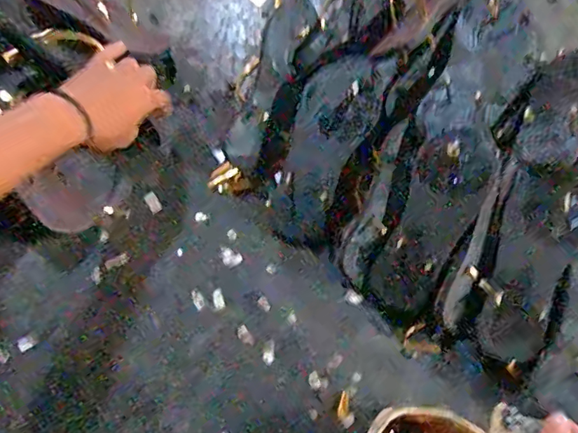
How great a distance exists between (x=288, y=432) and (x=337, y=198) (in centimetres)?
26.9

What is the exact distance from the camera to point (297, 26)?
2.108 ft

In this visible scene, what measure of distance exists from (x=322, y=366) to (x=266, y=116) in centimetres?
30.8

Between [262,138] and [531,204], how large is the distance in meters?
0.331

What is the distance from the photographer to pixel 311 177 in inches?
23.95

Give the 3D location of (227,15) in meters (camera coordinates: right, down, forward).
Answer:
(-0.083, -0.282, 0.724)

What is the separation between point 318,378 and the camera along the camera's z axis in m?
0.538

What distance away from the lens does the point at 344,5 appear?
2.177 feet

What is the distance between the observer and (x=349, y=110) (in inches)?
23.90

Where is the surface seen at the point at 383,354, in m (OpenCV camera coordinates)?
(0.106, 0.155, 0.542)

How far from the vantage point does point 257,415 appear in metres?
0.530

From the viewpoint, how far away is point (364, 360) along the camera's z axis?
0.540 meters

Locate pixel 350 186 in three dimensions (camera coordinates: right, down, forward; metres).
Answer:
(0.075, -0.036, 0.596)

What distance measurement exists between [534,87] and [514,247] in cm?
20.4

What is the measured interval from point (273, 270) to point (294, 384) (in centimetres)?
13.1

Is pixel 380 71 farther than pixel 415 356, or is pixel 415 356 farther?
pixel 380 71

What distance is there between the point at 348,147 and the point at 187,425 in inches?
14.08

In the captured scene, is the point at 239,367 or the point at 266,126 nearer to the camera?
the point at 239,367

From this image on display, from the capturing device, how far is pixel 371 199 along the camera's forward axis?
583 mm

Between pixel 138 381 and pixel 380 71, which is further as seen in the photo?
pixel 380 71

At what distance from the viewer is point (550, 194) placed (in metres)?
0.536
